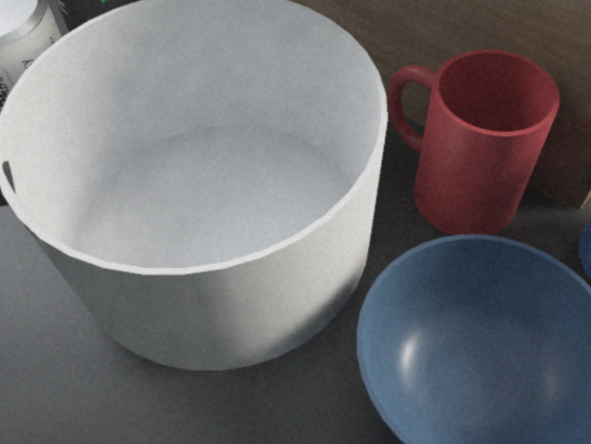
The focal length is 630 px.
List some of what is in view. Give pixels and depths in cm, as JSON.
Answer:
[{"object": "mug", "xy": [466, 156], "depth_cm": 34.7}, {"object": "pot", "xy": [197, 171], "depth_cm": 44.3}, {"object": "bowl", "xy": [492, 358], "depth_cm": 35.5}]

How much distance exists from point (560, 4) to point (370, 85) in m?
0.107

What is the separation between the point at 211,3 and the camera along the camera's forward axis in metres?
0.385

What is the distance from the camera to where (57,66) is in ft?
1.188

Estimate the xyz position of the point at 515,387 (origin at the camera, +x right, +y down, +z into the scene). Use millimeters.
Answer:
(122, 91, 345)

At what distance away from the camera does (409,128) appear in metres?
0.423

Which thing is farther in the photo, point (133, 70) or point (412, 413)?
point (133, 70)

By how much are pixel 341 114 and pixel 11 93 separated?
0.192 metres

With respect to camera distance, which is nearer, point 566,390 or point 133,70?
point 566,390

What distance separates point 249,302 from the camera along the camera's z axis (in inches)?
11.81

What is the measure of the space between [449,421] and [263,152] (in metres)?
0.222

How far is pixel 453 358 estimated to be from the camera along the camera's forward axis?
356mm

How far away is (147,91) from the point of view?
42.4 cm

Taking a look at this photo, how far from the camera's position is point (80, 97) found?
387mm

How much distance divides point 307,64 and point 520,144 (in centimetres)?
14.3

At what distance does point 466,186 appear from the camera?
36.6cm

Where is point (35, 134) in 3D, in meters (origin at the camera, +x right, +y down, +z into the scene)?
(-0.147, -0.050, 0.357)
